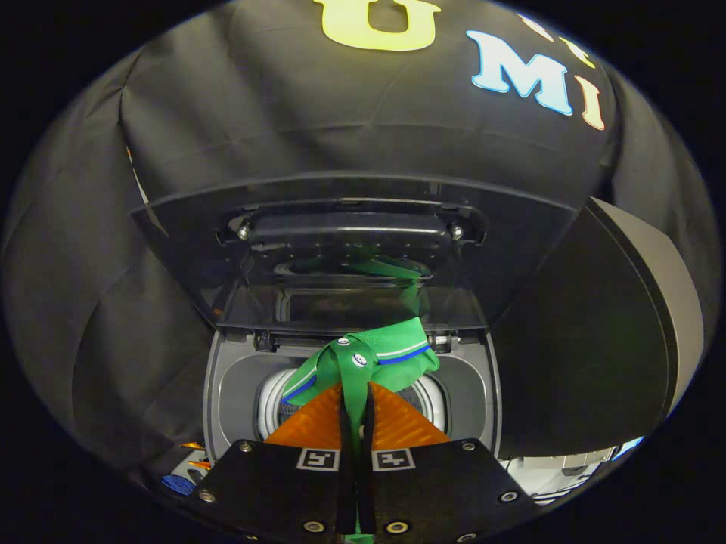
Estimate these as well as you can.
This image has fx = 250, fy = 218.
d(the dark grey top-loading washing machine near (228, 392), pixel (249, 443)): 248 mm
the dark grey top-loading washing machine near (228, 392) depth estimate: 246 mm
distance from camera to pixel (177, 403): 492 mm
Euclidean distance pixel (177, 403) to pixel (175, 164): 778 mm
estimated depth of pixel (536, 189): 649 mm
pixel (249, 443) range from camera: 62 mm
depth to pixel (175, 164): 400 mm
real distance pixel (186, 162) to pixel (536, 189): 1031 mm
